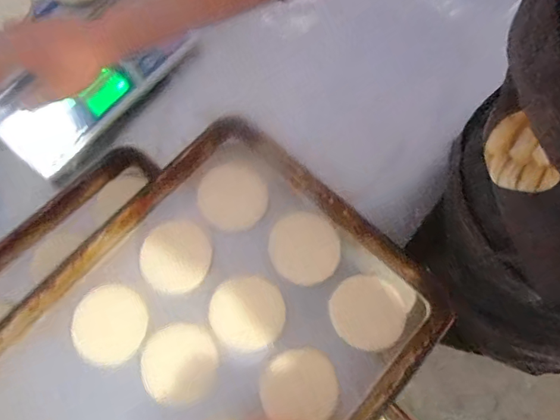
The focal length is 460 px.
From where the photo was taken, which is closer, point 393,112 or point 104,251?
point 104,251

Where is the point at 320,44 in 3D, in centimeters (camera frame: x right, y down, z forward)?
(7.0, -28.9, 80.7)

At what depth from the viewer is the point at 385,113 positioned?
0.850 meters

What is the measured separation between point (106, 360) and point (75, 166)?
295 millimetres

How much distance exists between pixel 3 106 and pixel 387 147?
24.41 inches

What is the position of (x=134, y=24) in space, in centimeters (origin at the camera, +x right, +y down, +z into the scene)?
(-16.6, -21.0, 51.5)

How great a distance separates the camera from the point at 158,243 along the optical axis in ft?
1.930

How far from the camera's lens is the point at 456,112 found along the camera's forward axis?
0.842m

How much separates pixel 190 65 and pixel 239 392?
49.6 centimetres

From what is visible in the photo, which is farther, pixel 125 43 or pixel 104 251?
pixel 104 251

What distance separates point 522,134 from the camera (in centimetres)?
37.6

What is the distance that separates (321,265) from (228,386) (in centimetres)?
19.3

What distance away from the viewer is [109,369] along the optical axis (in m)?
0.546

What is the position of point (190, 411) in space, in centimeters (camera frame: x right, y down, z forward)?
(-10.9, 24.3, 54.6)

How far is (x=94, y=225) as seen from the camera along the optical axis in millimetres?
694

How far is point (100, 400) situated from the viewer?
0.529m

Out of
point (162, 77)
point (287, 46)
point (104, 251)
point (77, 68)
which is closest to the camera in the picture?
point (77, 68)

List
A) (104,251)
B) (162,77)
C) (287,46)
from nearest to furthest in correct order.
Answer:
(104,251) → (162,77) → (287,46)

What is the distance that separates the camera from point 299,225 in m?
0.621

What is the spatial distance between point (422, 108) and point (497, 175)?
1.670 ft

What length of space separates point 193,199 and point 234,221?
6.3cm

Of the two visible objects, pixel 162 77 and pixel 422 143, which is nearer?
pixel 162 77

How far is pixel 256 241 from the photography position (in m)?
0.612
